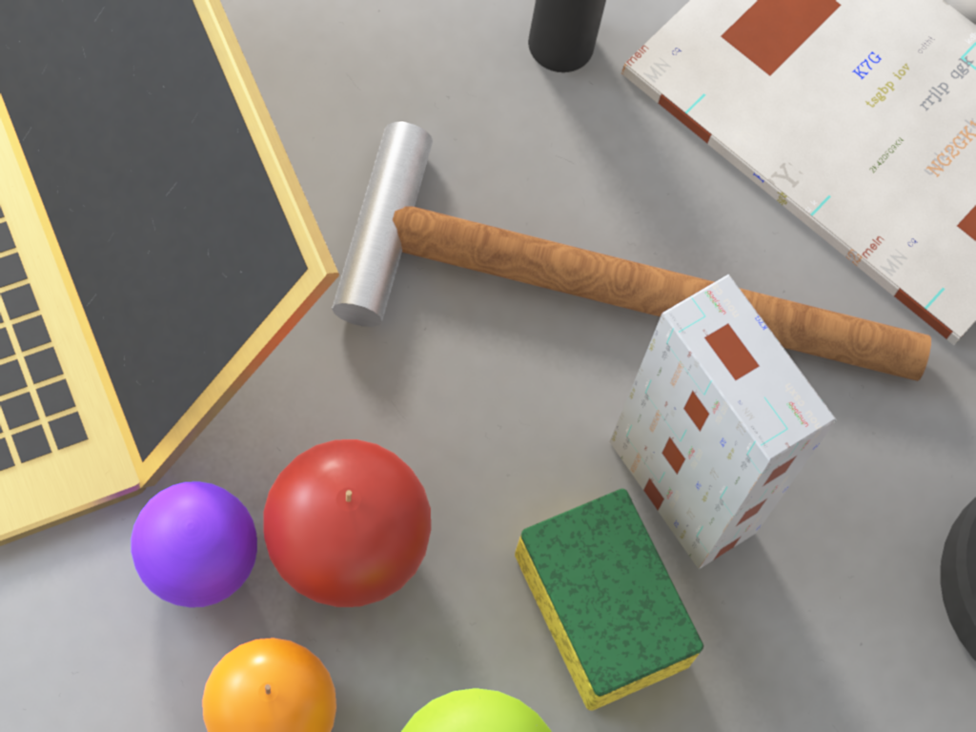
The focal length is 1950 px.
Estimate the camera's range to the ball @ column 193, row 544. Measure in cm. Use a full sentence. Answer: The estimated depth of the ball @ column 193, row 544 from the camera is 91.5 cm.
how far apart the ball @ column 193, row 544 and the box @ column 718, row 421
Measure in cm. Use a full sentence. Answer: The ball @ column 193, row 544 and the box @ column 718, row 421 sit about 25.2 cm from each other.
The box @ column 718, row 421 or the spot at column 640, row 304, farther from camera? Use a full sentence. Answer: Measured from the camera, the farther of the box @ column 718, row 421 and the spot at column 640, row 304 is the spot at column 640, row 304.
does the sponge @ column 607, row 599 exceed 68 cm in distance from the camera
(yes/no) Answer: Yes
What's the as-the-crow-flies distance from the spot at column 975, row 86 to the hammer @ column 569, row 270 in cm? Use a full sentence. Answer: Measured in 3D, the distance from the spot at column 975, row 86 to the hammer @ column 569, row 270 is 26.8 cm.
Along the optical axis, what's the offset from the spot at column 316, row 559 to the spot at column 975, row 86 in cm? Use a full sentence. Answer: From the camera, the spot at column 975, row 86 is more distant than the spot at column 316, row 559 by 18.9 cm.
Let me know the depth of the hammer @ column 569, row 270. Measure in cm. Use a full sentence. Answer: The hammer @ column 569, row 270 is at a depth of 102.3 cm.
